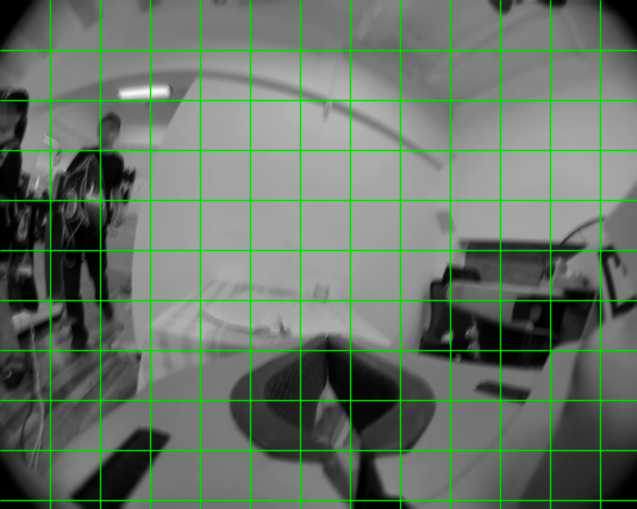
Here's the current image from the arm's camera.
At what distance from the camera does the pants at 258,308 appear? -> roughly 26.3 inches
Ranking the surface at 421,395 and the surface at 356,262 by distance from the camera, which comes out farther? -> the surface at 356,262
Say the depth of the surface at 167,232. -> roughly 31.7 inches
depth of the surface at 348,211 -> roughly 43.5 inches
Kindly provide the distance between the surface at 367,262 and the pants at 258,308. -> roughly 31.8 inches
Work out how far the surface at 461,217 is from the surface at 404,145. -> roughly 32.9 inches
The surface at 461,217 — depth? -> roughly 48.5 inches
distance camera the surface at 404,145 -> roughly 47.4 inches
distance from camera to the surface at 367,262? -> roughly 46.3 inches
